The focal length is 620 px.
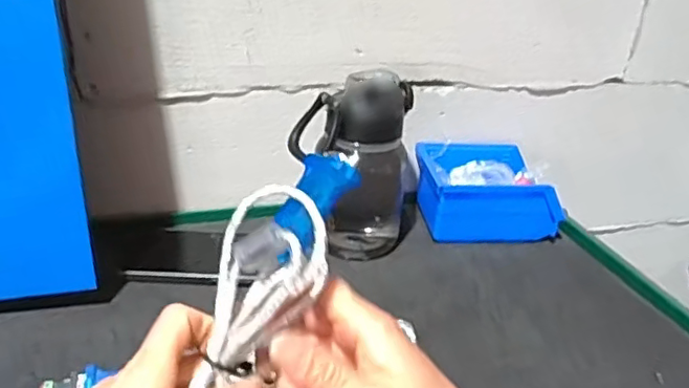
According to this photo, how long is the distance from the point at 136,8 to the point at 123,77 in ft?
0.206

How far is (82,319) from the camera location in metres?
0.496

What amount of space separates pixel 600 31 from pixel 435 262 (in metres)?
0.340

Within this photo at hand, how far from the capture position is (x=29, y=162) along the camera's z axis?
25.07 inches

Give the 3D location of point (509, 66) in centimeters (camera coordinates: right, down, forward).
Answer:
(18.2, -14.0, 68.4)

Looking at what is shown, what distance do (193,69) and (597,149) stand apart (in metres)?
0.507

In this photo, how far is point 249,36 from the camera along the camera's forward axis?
58.3 cm

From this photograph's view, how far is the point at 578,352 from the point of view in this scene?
498 mm

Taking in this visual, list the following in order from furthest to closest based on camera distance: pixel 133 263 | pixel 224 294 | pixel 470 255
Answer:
pixel 470 255 → pixel 133 263 → pixel 224 294

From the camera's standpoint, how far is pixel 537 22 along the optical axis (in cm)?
67.5

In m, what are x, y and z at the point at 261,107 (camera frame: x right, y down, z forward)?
(-0.083, -0.086, 0.618)

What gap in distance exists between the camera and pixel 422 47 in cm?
64.6

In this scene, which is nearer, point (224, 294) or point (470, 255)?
point (224, 294)

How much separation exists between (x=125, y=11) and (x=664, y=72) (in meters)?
0.624

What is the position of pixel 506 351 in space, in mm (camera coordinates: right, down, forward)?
(130, 127, 498)

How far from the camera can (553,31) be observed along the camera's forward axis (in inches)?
26.94

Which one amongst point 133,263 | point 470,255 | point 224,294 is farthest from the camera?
point 470,255

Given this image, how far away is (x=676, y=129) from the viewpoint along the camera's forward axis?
81.4 cm

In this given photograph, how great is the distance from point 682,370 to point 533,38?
1.213 feet

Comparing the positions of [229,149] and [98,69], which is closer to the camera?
[98,69]

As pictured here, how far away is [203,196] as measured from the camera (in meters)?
0.638

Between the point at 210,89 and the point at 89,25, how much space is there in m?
0.119

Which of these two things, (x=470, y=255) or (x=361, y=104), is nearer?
(x=361, y=104)
